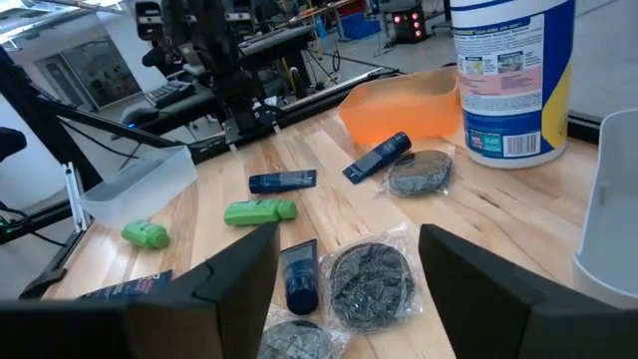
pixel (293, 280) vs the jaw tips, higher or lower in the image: lower
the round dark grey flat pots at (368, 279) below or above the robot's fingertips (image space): below
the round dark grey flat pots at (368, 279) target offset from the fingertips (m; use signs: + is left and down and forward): (-0.03, 0.13, 0.15)
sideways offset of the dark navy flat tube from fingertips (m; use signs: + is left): 0.03
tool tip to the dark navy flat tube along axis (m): 0.16
